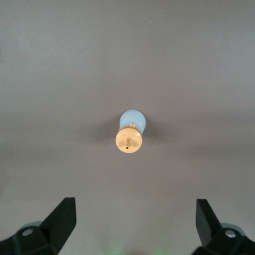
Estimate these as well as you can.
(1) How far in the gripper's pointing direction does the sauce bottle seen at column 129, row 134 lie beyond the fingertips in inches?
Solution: 9.7
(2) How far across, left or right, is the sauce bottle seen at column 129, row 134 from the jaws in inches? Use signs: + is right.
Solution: -1.1
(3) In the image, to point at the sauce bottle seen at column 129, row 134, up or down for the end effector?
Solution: up
